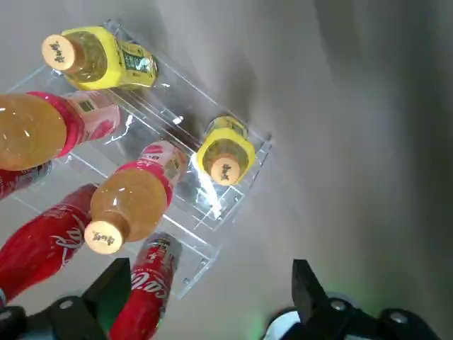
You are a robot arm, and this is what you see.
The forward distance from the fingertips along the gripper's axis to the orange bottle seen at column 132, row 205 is 0.080 m.
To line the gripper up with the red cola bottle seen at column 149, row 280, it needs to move 0.072 m left.
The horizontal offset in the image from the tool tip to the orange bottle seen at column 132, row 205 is 0.075 m left.
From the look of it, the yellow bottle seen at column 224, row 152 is 0.277 m from the camera.
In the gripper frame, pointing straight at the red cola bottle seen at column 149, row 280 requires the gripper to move down.
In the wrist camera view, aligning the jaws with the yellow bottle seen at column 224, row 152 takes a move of 0.003 m right and 0.056 m up.
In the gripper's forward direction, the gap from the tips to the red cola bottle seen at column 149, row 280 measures 0.110 m.
